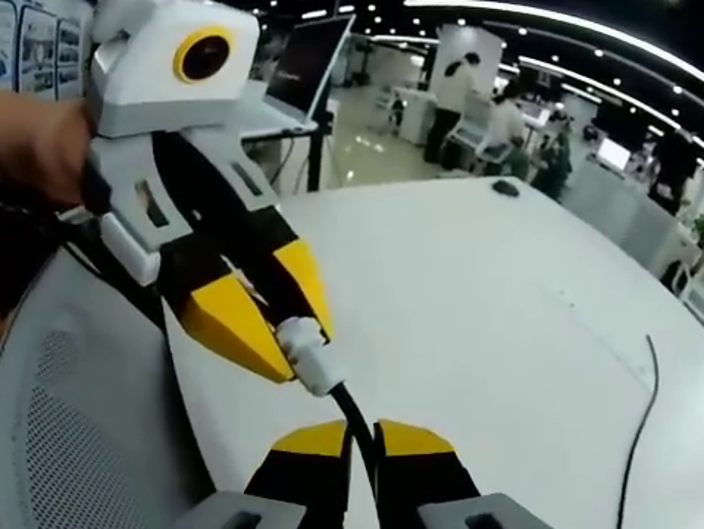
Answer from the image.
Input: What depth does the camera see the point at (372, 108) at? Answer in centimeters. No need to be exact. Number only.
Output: 452
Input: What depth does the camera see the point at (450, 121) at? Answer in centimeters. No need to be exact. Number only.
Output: 307
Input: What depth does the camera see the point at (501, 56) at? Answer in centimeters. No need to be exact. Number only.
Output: 428
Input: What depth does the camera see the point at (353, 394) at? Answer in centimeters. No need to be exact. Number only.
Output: 30
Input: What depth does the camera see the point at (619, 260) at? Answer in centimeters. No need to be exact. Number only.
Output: 69
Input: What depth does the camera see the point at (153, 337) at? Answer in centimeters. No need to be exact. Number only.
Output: 30
